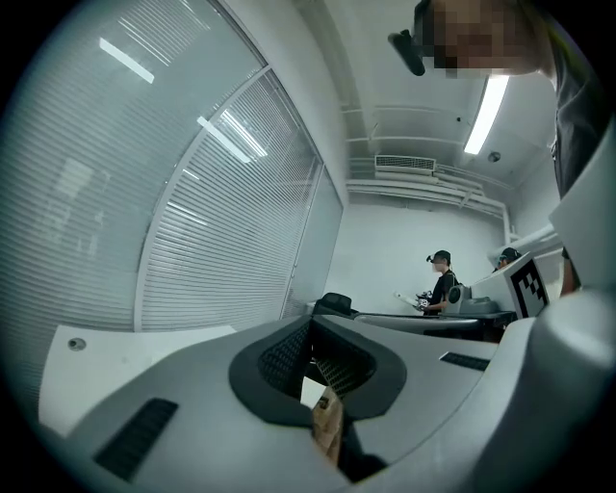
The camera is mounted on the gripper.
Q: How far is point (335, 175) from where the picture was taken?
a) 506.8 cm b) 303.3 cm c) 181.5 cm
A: c
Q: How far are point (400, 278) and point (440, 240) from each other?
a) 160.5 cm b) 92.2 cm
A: b
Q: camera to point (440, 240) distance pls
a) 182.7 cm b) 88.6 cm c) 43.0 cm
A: a
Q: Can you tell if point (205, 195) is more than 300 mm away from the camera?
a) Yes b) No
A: a
